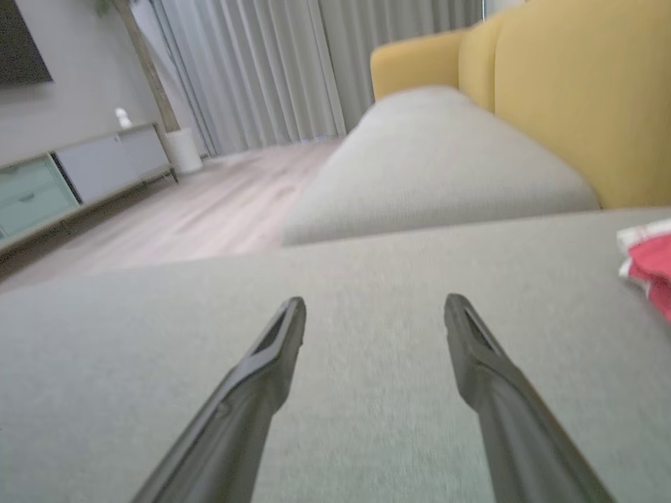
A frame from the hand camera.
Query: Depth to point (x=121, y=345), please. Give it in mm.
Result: 303 mm
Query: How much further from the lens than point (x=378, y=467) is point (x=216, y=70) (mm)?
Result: 3443 mm
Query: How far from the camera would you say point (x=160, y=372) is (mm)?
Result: 256 mm
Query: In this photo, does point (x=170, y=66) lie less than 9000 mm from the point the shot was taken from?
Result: yes
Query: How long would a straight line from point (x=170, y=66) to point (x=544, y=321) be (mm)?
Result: 4265 mm
